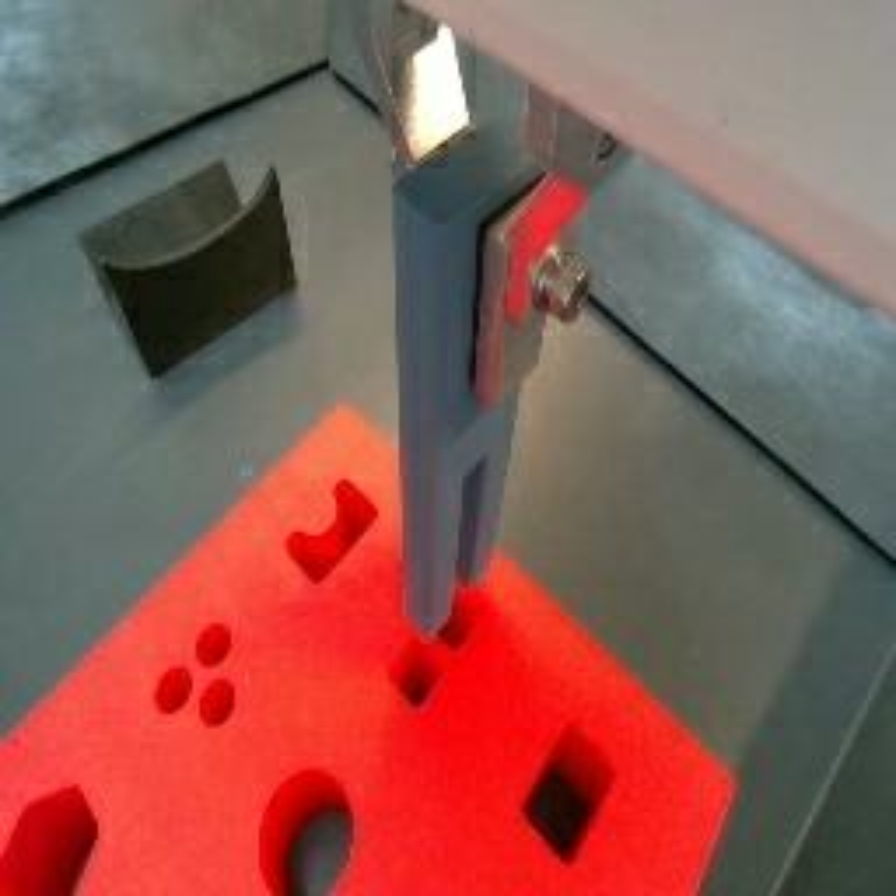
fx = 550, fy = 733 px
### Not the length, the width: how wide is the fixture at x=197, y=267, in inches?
roughly 4.8 in

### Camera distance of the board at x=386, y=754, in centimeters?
It's about 21.8 cm away.

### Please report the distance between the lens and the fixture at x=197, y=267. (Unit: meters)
0.367 m.

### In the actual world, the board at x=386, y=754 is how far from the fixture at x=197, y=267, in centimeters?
About 27.5 cm, straight-line.

